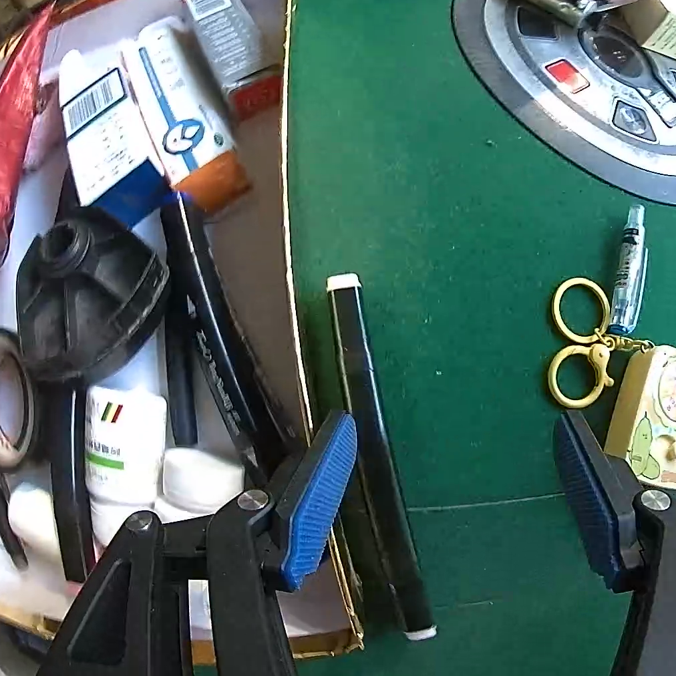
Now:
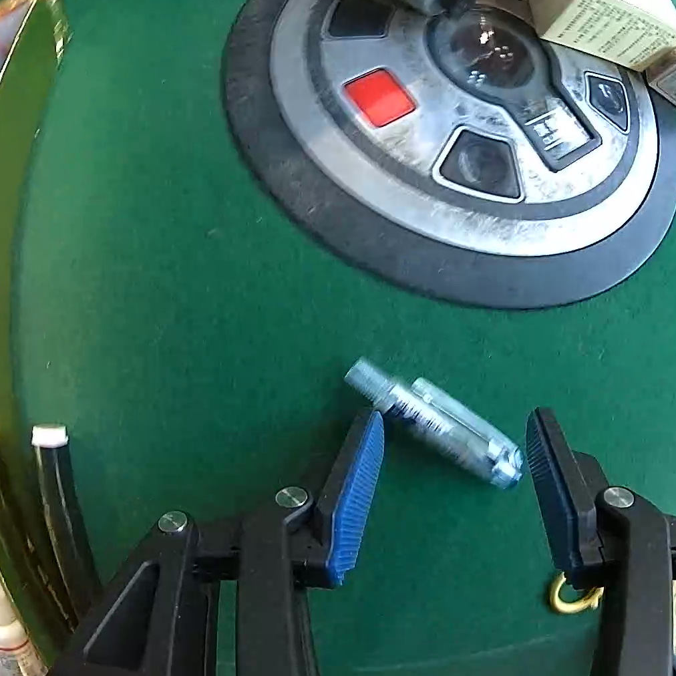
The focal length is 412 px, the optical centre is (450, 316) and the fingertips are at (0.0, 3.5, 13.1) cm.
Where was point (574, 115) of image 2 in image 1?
[671, 95]
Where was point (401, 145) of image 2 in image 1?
[589, 106]
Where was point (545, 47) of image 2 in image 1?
[644, 52]
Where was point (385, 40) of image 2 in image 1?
[557, 42]
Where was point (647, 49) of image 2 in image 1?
out of view
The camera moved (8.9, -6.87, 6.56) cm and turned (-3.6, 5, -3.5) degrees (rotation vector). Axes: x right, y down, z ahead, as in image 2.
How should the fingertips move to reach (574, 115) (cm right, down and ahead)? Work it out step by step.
In image 1: (671, 95)
Lens distortion: too large to triangulate
Depth by eye ≈ 16.9 cm
Right of the camera ≈ 5.8 cm
Down from the camera ≈ -9.4 cm
From the fingertips = (right, down, depth) − fingertips = (5.8, -9.4, 16.9) − (0.0, 3.5, 13.1) = (5.8, -12.9, 3.8) cm
Would the fingertips close on that exact spot? no
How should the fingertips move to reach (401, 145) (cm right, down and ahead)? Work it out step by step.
In image 1: (589, 106)
Lens distortion: too large to triangulate
Depth by eye ≈ 14.2 cm
Right of the camera ≈ -1.8 cm
Down from the camera ≈ -6.3 cm
From the fingertips = (right, down, depth) − fingertips = (-1.8, -6.3, 14.2) − (0.0, 3.5, 13.1) = (-1.8, -9.8, 1.1) cm
Would the fingertips close on that exact spot? no
